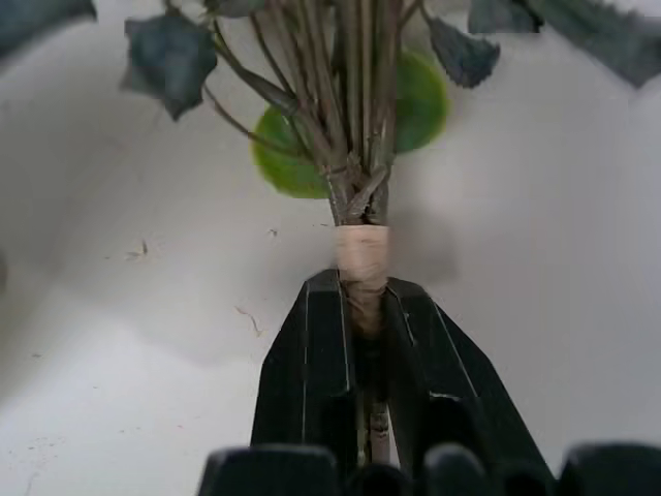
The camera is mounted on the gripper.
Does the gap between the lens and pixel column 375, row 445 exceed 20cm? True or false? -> False
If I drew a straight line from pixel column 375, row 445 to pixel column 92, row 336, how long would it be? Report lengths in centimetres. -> 8.0cm
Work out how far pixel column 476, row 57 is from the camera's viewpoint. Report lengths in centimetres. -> 10.2cm
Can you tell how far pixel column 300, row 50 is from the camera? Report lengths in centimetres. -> 8.3cm
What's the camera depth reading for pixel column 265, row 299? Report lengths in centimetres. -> 11.1cm
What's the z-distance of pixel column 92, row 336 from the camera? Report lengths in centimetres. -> 11.0cm
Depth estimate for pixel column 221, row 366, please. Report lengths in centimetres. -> 11.2cm
